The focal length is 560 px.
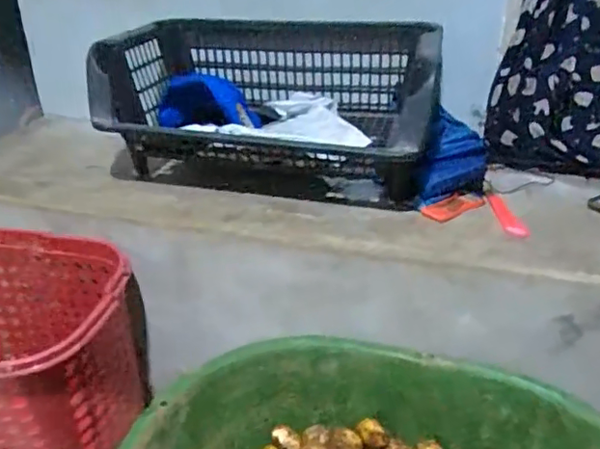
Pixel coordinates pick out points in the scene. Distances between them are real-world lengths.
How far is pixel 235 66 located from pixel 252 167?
13.68 inches

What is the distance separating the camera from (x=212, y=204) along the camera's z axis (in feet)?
3.344

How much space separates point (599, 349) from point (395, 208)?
1.288 ft

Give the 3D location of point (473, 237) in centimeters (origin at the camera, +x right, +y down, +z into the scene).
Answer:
(27.5, 2.1, 89.6)

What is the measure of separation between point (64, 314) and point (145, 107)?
442mm

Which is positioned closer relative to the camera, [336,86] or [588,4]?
[588,4]

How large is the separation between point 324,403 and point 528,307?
36.0 centimetres

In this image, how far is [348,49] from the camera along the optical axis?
1.178m

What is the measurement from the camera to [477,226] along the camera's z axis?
36.55 inches

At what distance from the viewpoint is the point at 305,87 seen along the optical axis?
120.4 centimetres

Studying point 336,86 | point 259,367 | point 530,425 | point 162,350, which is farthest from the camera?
point 336,86

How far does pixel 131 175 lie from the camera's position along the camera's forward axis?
1.137 m

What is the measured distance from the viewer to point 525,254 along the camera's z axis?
33.69 inches

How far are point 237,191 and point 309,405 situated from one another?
40.7cm

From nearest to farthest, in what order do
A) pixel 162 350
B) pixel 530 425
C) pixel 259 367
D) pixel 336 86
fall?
pixel 530 425 → pixel 259 367 → pixel 162 350 → pixel 336 86

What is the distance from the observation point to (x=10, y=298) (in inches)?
44.01

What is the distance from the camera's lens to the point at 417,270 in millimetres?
854

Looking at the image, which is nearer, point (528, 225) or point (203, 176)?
point (528, 225)

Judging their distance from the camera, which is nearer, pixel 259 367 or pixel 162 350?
pixel 259 367

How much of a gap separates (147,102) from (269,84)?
0.269 metres

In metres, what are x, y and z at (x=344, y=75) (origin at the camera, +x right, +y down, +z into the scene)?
(0.095, -0.314, 1.187)

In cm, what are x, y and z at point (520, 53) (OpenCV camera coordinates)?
(40.8, -31.7, 104.4)

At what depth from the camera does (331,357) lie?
0.909 metres
